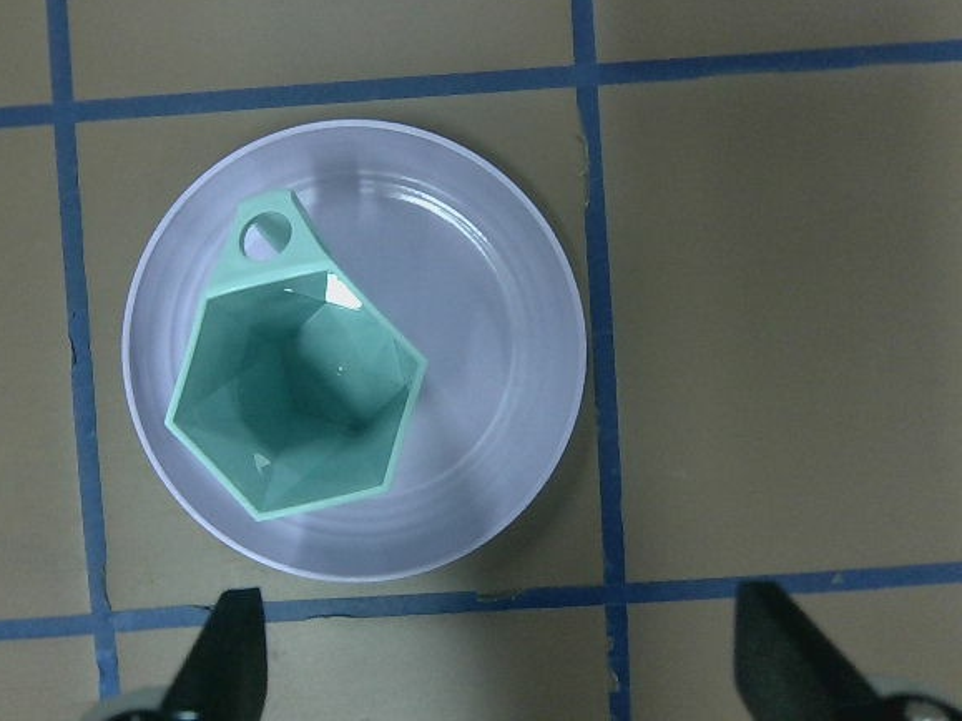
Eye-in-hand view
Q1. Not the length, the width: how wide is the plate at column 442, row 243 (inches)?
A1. 7.9

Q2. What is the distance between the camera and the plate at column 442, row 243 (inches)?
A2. 13.7

